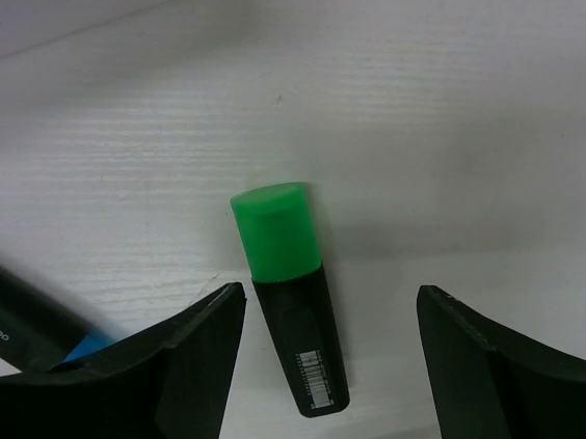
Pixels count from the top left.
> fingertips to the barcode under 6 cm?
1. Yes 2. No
1
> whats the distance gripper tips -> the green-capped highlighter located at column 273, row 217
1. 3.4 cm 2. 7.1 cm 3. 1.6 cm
1
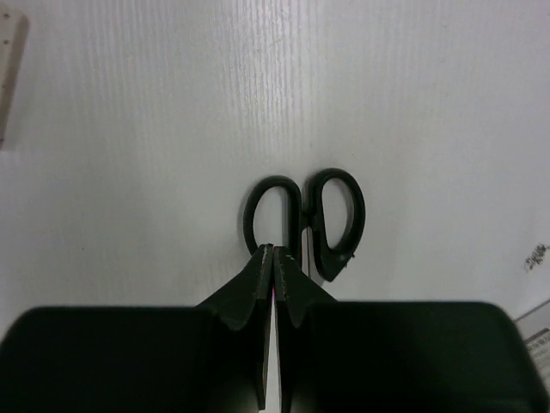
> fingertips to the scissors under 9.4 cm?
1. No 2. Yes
2
